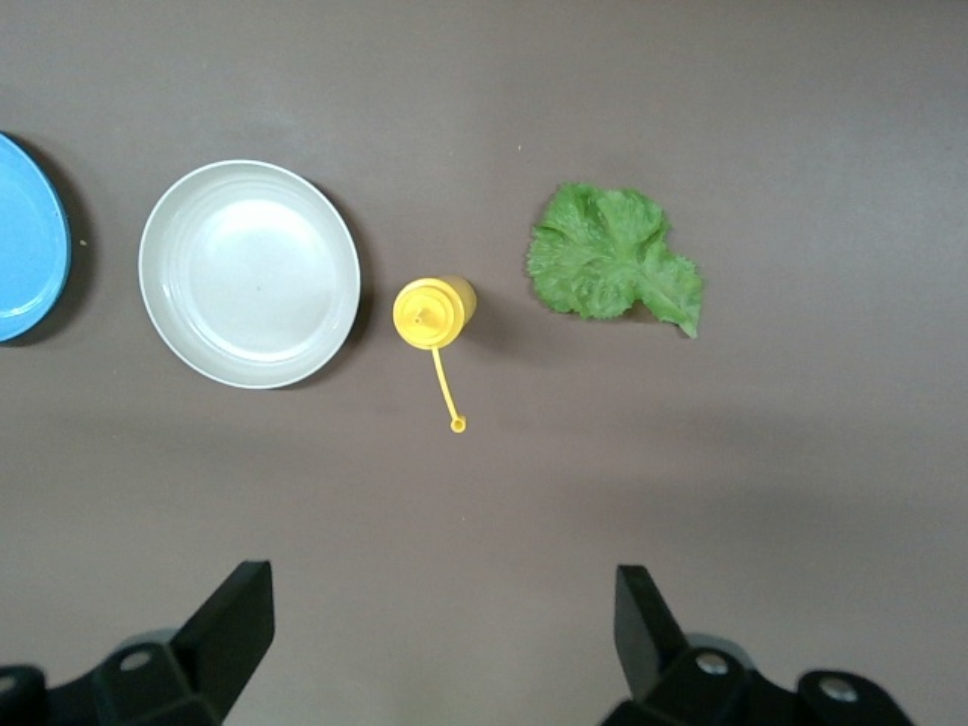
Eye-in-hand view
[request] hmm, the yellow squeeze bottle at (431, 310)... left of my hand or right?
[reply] Left.
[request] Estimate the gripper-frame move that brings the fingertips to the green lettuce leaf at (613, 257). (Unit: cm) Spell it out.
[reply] Right twelve centimetres; up eleven centimetres; forward thirty-five centimetres.
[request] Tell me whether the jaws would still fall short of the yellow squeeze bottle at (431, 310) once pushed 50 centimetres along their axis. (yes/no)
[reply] No.
